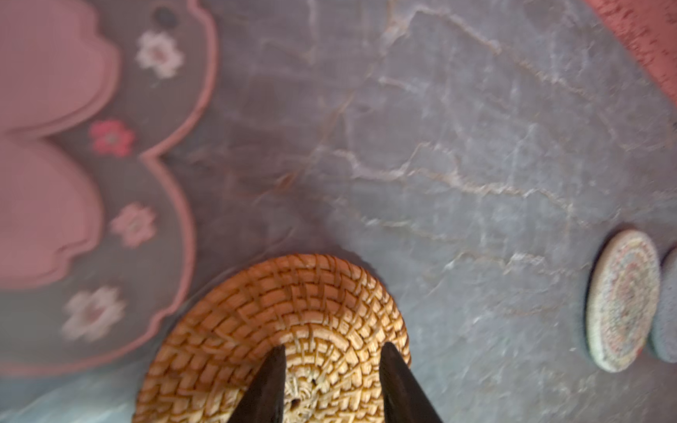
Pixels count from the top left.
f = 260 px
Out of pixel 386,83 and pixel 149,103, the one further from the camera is pixel 386,83.
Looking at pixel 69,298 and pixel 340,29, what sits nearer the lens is pixel 69,298.
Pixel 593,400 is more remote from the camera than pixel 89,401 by 0.137 m.
